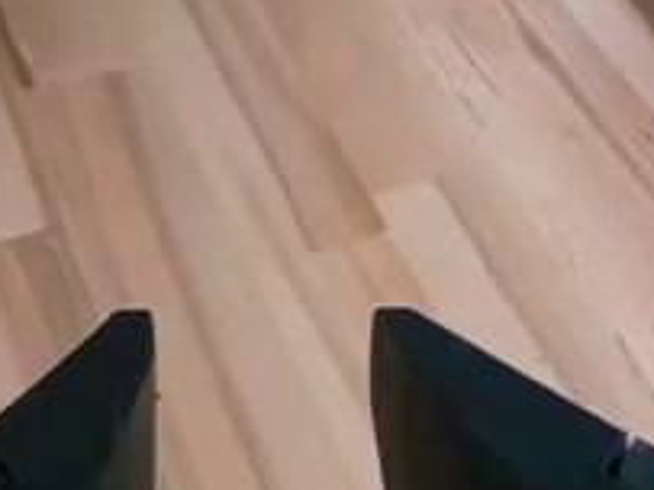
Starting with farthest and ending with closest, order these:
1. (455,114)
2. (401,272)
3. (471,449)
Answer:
(455,114) > (401,272) > (471,449)

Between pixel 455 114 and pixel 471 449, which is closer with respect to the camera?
pixel 471 449

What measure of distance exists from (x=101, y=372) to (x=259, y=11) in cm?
28.6

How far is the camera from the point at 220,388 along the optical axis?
0.280m

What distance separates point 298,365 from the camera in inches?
11.38

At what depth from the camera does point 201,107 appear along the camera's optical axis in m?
0.328

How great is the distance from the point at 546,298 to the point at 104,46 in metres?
0.158

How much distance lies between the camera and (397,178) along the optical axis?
332 mm

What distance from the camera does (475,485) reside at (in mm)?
84

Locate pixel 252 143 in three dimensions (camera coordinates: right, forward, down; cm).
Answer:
(-2.4, 32.5, -3.2)

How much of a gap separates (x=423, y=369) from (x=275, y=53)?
0.877 ft

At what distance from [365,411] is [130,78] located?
0.128 meters

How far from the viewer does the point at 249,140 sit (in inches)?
12.83

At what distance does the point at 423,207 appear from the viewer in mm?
329

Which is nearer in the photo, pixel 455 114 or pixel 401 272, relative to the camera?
pixel 401 272

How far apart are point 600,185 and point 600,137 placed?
0.021 meters

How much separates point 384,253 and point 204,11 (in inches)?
4.20

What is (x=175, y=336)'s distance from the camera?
11.19 inches

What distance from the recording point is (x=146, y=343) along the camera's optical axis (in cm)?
9.4

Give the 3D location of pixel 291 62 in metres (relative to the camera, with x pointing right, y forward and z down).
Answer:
(-0.013, 0.348, -0.061)

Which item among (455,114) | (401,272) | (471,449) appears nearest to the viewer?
(471,449)

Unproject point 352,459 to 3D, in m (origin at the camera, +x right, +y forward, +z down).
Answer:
(0.005, 0.278, 0.055)
